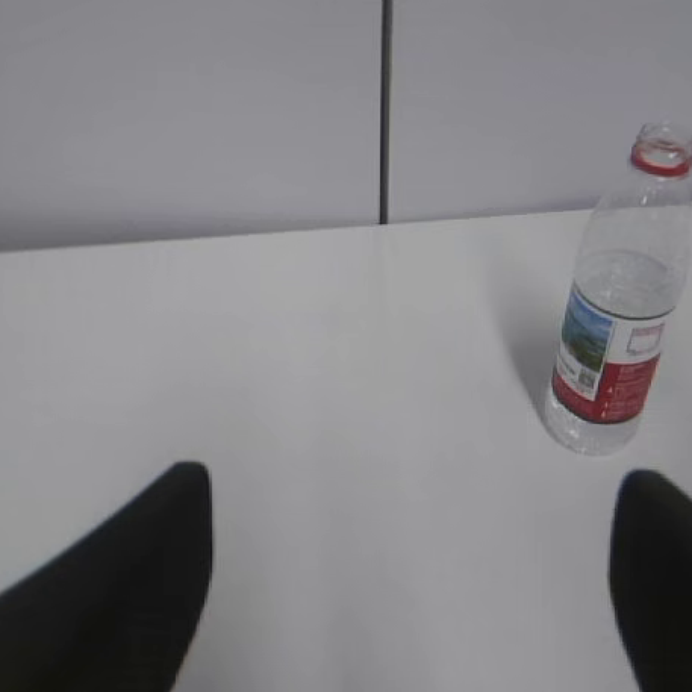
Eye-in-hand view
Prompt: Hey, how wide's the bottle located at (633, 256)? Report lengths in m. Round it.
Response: Approximately 0.06 m.

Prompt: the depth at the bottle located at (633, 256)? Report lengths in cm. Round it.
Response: That's 40 cm.

